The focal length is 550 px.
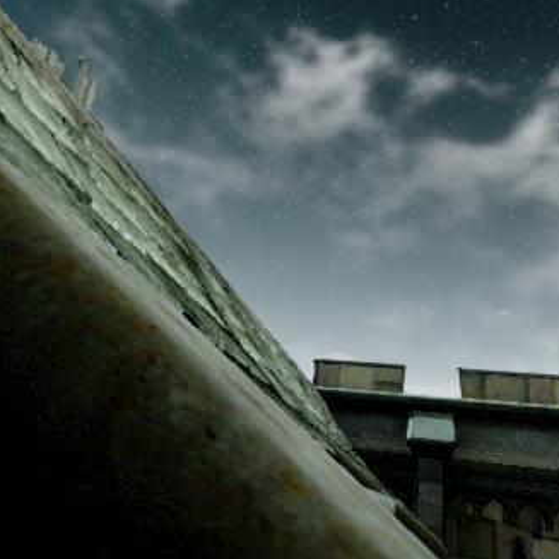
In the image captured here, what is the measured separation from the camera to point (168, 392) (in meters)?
0.41

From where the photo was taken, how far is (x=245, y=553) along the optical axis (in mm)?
350

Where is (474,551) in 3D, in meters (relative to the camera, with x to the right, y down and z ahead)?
(3.13, 4.40, 8.85)

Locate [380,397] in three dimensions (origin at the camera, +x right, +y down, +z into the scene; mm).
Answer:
(1791, 2127, 9842)

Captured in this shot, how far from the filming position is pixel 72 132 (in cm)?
237

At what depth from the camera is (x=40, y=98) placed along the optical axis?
209 centimetres

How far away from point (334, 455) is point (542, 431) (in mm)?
6984

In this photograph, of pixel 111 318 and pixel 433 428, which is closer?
pixel 111 318

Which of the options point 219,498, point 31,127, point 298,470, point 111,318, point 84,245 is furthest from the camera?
point 31,127

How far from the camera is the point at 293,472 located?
391mm

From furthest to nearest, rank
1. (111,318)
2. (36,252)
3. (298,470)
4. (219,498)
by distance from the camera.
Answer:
1. (36,252)
2. (111,318)
3. (298,470)
4. (219,498)

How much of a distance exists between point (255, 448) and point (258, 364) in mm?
3142

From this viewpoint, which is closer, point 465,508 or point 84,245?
point 84,245

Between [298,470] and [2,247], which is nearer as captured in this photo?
[298,470]

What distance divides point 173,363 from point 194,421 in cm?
6

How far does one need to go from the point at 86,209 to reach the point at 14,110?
38 centimetres

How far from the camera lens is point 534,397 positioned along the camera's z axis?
12.8 m

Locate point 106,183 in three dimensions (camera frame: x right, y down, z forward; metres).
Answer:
(-0.75, -0.41, 2.35)

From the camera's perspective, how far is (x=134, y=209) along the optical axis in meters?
2.67

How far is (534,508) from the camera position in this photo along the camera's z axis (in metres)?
8.91

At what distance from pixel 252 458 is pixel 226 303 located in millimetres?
3766

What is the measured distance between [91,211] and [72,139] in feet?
2.49

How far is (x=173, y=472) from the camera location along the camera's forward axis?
380 millimetres
